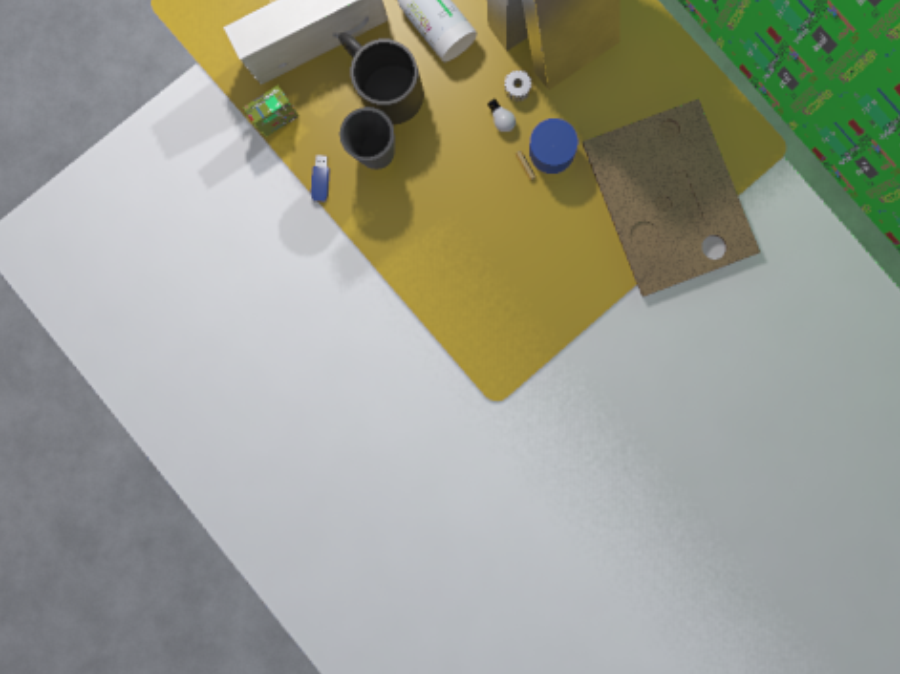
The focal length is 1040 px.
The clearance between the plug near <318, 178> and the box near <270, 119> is 0.05 meters.
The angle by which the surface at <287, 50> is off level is 90 degrees.
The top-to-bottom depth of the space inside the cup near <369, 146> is 0.08 meters.
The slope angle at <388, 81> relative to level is 0 degrees.
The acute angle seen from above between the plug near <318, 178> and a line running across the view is 87 degrees.
